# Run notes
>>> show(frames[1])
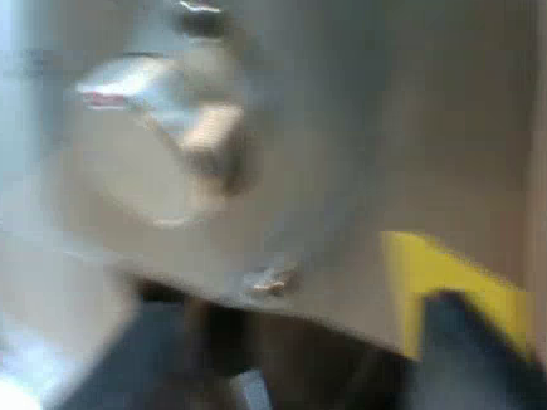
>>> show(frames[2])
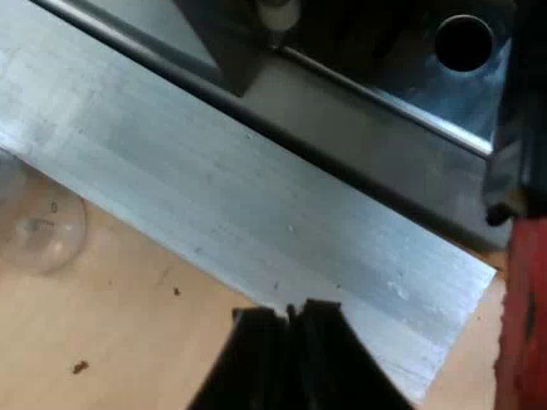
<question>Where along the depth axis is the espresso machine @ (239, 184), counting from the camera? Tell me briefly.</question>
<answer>0.250m from the camera.</answer>
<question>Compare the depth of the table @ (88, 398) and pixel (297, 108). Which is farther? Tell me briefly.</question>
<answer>The table @ (88, 398) is the farther one.</answer>
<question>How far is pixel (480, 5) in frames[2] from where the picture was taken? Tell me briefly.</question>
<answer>0.242m or so.</answer>
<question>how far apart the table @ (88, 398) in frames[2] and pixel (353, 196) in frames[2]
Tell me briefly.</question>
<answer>It comes to 0.137m.</answer>
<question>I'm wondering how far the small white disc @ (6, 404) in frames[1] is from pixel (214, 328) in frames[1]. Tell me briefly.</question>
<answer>Approximately 0.195m.</answer>
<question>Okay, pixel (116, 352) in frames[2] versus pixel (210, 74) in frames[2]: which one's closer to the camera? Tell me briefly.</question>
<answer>Closer: pixel (210, 74) in frames[2]</answer>
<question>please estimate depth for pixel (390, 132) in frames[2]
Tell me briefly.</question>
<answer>Roughly 0.244m.</answer>
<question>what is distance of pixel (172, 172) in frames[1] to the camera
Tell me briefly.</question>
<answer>Roughly 0.171m from the viewpoint.</answer>
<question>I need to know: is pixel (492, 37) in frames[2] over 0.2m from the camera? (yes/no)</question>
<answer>yes</answer>
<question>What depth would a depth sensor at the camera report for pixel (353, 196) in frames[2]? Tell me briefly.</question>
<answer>Looks like 0.245m.</answer>
